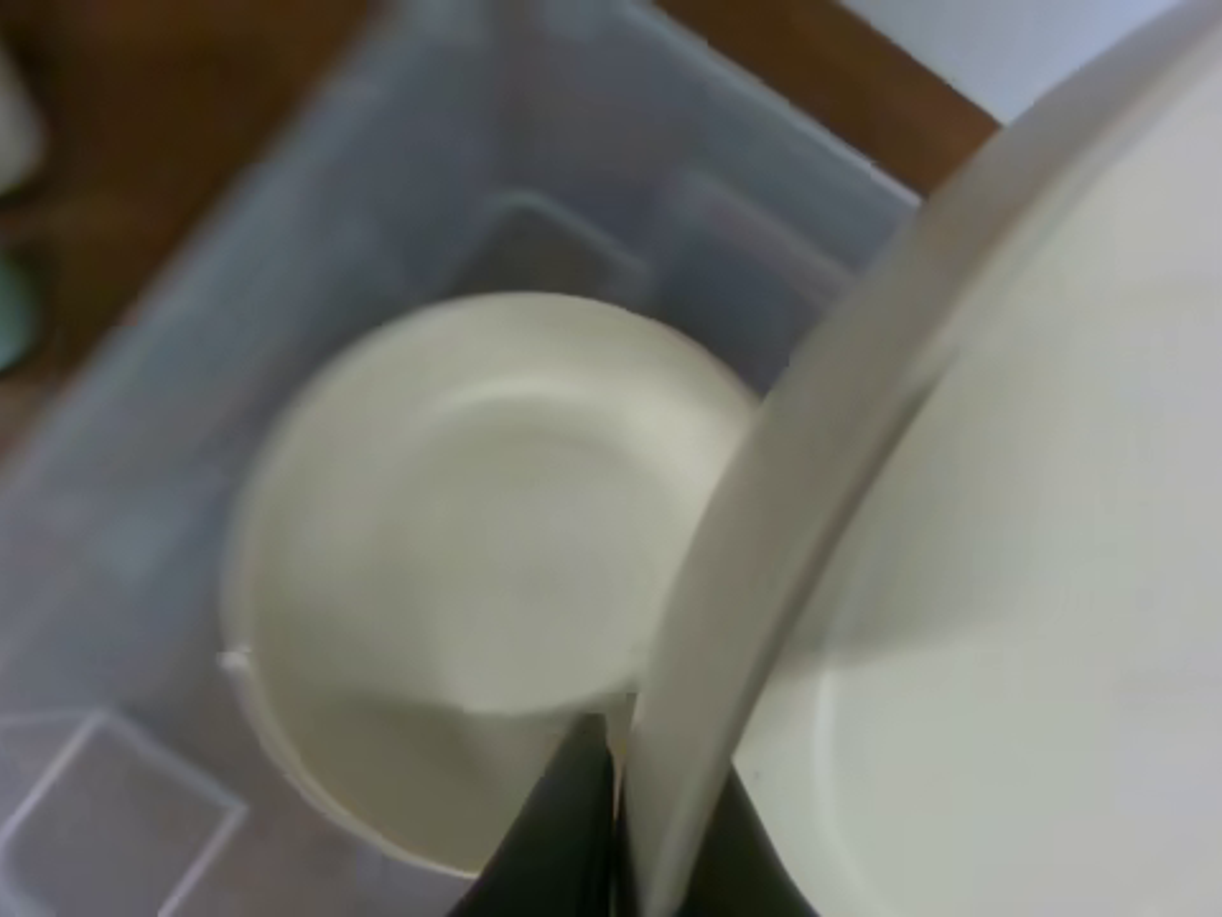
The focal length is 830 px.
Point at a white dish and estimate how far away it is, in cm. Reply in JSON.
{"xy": [500, 454], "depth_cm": 33.2}
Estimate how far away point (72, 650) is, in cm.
32.8
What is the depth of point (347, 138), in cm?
25.2
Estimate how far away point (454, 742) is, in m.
0.311
